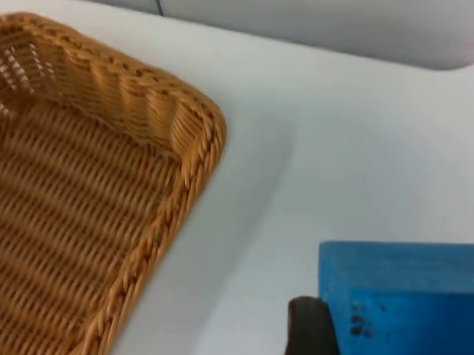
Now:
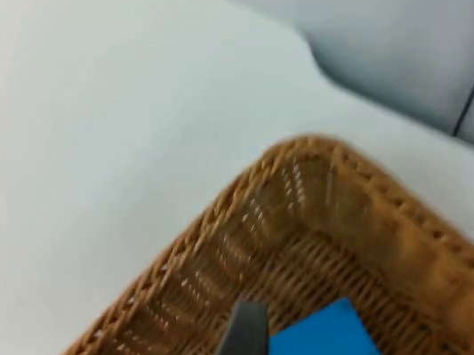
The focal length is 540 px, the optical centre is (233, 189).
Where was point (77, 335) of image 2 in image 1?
out of view
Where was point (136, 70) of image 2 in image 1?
out of view
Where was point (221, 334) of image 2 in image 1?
out of view
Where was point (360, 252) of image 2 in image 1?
[80, 104]
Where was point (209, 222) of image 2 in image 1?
out of view
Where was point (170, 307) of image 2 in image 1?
out of view
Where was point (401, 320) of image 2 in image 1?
[122, 146]
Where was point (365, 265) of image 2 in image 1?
[88, 114]
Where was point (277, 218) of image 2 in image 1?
[1, 91]
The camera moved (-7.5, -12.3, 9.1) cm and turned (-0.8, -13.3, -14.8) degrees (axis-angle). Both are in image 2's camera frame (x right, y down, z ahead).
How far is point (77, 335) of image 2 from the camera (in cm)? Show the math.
Same point in image 1: out of view, so can't triangulate
Depth ≈ 36.2 cm
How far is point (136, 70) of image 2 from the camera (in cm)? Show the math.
Same point in image 1: out of view, so can't triangulate
Depth ≈ 42.3 cm
